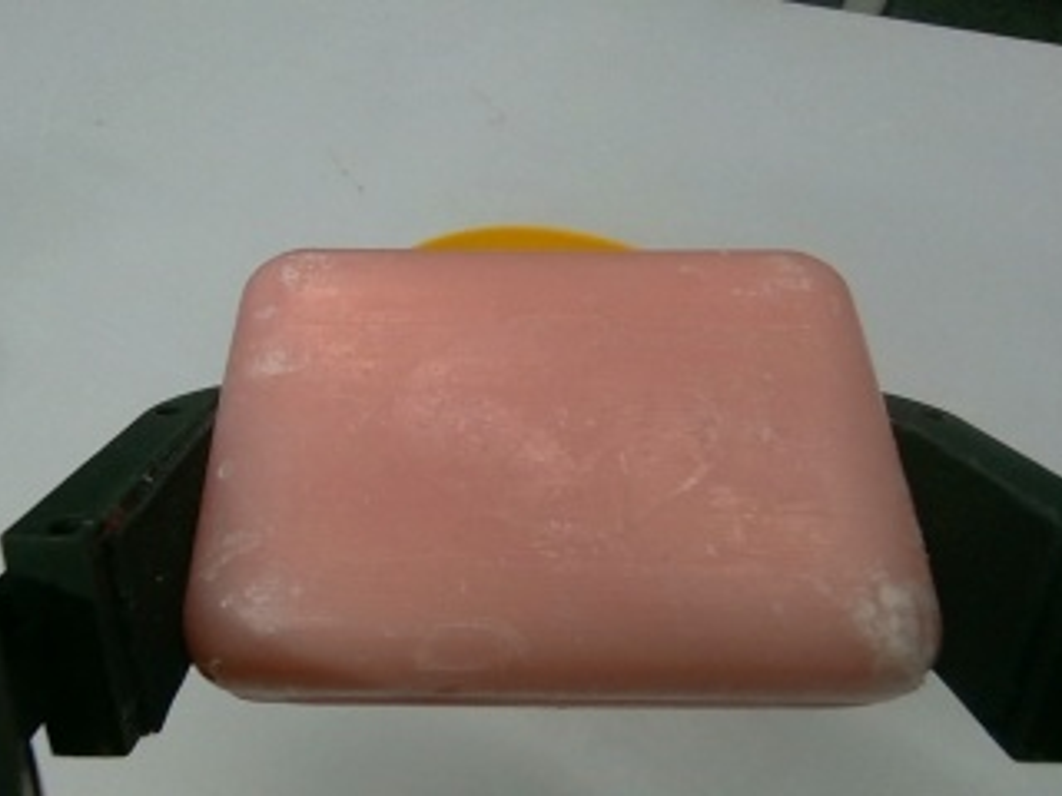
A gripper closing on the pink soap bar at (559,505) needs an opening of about 5 cm.
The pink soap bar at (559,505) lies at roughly 7 cm from the camera.
